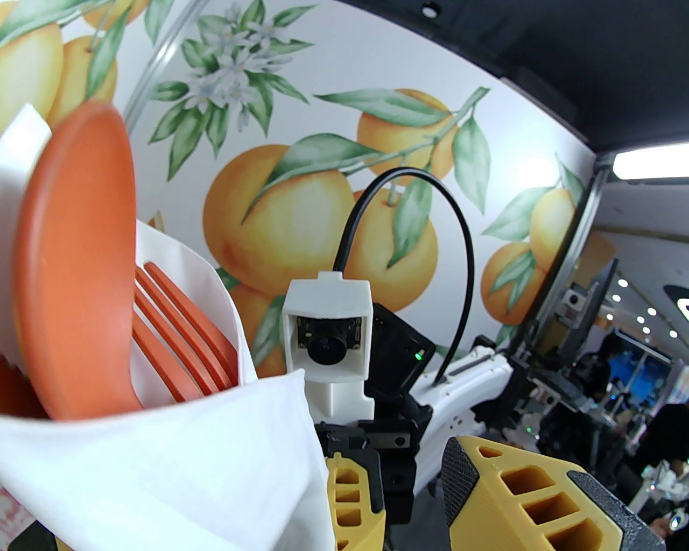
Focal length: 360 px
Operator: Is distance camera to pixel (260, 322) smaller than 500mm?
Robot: Nope
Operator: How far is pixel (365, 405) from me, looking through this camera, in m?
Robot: Approximately 0.218m
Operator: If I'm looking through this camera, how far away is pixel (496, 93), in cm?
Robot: Approximately 65.2cm
